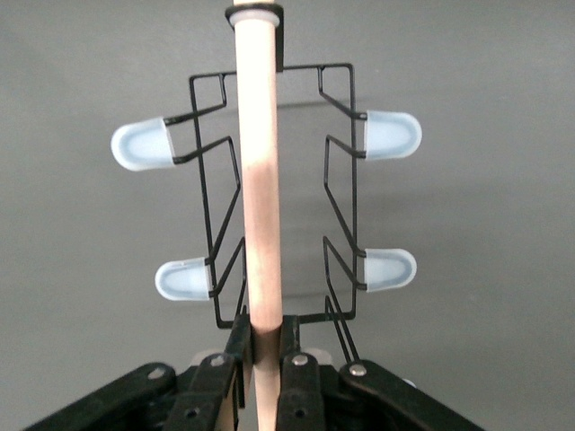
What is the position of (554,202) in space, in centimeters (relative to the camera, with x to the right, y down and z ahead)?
(32.5, -2.1, 42.3)

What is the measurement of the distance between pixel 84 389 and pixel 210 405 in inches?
20.58

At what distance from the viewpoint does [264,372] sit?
0.15 metres

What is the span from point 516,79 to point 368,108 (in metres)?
0.17

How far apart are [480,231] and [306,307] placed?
0.24 m

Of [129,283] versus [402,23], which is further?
[129,283]

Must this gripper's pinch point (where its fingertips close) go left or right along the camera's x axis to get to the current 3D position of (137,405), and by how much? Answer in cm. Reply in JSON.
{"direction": "left", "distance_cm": 3.4}

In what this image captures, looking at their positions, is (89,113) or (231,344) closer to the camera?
(231,344)

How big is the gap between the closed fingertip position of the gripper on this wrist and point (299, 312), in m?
0.30

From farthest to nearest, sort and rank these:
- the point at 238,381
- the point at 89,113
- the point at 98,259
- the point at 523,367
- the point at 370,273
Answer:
the point at 523,367 → the point at 98,259 → the point at 89,113 → the point at 370,273 → the point at 238,381

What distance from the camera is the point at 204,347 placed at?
47.5 cm

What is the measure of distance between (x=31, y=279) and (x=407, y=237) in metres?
0.49

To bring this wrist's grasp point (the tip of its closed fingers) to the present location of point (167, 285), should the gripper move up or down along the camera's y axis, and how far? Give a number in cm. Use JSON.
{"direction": "up", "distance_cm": 3.2}

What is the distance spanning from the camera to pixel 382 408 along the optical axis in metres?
0.10

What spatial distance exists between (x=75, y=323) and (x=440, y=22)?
582 millimetres

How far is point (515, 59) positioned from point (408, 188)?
0.591 ft

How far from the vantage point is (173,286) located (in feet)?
0.52

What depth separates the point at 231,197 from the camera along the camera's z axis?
0.42m

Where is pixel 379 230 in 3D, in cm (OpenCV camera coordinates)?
(11.1, 1.4, 43.3)

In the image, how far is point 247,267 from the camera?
145 mm

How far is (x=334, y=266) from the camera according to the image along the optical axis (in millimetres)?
445

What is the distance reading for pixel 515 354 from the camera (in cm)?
47.7

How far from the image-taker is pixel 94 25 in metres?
0.38

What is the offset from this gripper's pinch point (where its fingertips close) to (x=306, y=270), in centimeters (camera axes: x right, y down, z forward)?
(3.1, 0.4, 28.2)

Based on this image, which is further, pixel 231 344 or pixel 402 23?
pixel 402 23

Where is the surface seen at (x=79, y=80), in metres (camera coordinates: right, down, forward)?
(-0.238, -0.157, 0.389)

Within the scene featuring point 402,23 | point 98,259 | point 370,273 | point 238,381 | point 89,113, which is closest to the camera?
point 238,381
